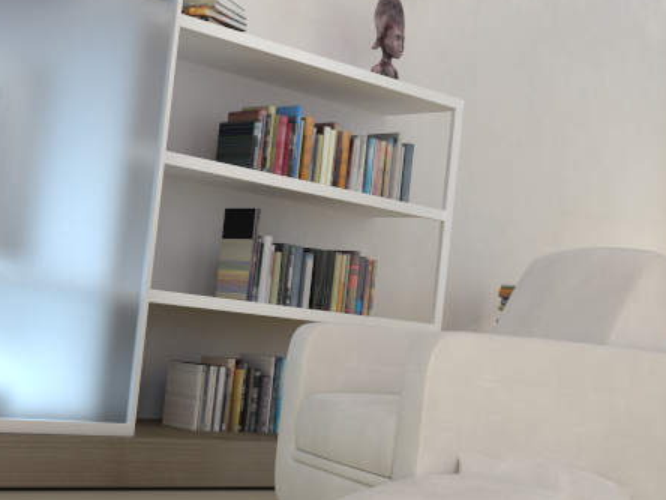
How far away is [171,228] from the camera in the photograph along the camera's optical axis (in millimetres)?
5049

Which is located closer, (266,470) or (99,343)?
(99,343)

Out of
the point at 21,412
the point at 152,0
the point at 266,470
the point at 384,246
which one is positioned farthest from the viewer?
the point at 384,246

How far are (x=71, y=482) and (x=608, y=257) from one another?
170cm

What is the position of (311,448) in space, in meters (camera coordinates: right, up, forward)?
(-0.06, -0.53, 3.58)

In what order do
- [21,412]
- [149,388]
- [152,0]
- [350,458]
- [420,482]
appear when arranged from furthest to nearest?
[149,388] > [152,0] > [21,412] > [350,458] > [420,482]

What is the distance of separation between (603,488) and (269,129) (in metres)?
2.17

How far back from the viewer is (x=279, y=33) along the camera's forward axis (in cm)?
538

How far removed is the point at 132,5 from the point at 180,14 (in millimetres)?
177

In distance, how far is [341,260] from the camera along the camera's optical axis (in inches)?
201

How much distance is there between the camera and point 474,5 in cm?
617

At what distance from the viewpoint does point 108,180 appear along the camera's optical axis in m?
4.06

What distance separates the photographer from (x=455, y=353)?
9.97 feet

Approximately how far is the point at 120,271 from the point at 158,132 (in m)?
0.45

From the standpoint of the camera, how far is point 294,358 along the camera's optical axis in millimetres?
3781

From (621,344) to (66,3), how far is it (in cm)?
189

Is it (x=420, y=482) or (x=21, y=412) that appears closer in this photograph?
(x=420, y=482)

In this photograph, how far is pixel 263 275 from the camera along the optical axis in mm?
4833

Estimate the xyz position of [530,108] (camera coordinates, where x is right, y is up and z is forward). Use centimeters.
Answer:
(96, 69, 645)

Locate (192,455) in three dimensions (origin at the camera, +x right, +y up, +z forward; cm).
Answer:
(-45, -66, 425)

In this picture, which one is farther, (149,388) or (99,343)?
(149,388)

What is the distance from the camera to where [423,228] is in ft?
19.6

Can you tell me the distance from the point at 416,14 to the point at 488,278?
129 centimetres
